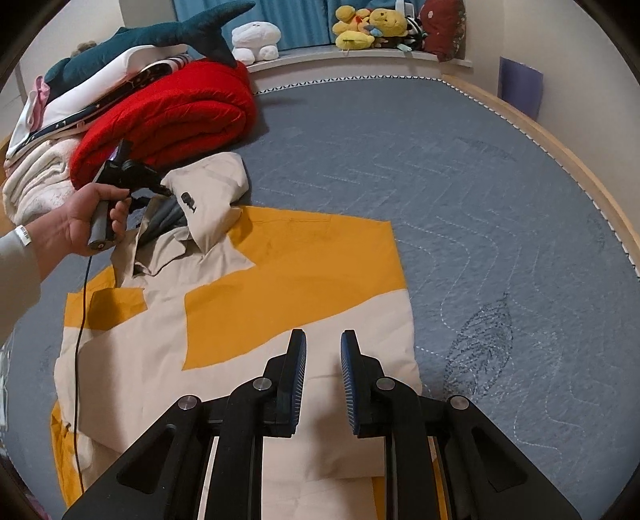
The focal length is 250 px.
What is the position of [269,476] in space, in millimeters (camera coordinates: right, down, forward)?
(-45, 180, 159)

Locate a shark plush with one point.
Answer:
[159,36]

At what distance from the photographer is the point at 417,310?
240 mm

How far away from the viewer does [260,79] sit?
2.543 ft

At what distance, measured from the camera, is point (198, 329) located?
0.240 m

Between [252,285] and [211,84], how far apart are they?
495 millimetres

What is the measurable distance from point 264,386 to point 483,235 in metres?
0.330

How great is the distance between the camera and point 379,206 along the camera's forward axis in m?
0.336

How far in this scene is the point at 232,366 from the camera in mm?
218

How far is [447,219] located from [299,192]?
0.756 feet

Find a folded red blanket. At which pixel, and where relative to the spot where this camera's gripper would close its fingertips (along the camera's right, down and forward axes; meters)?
(172, 116), offset (-0.330, -0.381, 0.263)

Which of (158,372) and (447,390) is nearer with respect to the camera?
(447,390)

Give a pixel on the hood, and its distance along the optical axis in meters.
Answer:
(216, 176), 0.336 meters

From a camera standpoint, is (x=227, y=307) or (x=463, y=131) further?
(x=463, y=131)

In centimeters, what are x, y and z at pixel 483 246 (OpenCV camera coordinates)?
(21.4, -3.4, 27.3)

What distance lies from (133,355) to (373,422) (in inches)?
12.24

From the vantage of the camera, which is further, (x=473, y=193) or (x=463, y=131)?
(x=463, y=131)

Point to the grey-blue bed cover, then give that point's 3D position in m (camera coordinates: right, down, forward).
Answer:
(440, 180), at (0.199, -0.154, 0.358)

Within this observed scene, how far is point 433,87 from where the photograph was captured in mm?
713

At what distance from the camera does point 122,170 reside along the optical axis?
261 mm

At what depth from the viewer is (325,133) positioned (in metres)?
0.501
